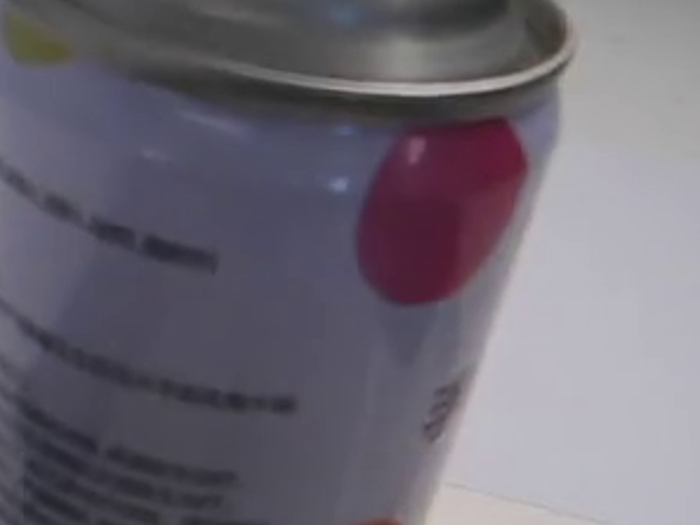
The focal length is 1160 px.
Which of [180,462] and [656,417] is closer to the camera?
[180,462]

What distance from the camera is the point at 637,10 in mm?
596

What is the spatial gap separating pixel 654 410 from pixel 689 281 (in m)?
0.077

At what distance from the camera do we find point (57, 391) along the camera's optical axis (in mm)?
109

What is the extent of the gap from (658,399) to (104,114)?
0.780 ft

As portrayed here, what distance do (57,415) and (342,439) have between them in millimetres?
28

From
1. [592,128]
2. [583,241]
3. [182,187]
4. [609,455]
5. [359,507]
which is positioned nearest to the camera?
[182,187]

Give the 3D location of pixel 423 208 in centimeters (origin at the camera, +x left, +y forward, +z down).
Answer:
(-0.6, 10.0, -0.5)

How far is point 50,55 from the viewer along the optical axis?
9.7 centimetres

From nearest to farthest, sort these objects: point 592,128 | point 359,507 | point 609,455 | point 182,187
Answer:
point 182,187
point 359,507
point 609,455
point 592,128

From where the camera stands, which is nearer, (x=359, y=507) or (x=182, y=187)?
(x=182, y=187)

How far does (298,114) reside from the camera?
0.094 meters

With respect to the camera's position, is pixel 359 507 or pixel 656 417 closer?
pixel 359 507

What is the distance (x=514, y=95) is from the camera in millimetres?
107

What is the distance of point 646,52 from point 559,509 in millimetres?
335

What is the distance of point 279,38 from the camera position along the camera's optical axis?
9.5 centimetres

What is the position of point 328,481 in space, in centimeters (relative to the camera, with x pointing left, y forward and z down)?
(0.2, 11.4, 2.2)

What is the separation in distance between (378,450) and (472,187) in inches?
1.15

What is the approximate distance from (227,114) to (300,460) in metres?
0.036

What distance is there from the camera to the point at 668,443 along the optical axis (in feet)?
0.950

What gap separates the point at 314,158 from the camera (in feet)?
0.312

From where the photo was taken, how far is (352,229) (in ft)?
0.322

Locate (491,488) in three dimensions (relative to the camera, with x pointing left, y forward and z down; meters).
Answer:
(-0.032, 0.260, 0.051)
